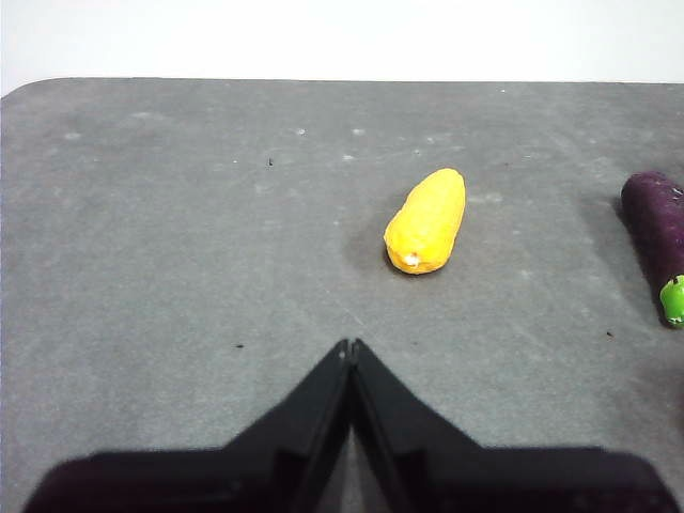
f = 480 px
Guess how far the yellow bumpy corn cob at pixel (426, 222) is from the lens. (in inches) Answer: 13.0 in.
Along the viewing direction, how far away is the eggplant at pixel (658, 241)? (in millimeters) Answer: 339 mm.
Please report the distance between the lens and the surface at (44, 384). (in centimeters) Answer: 25.6 cm.
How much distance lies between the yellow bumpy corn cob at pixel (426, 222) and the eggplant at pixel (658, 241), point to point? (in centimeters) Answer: 16.3 cm.
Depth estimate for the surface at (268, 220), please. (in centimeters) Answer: 39.2 cm.
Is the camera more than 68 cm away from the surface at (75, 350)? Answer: No.
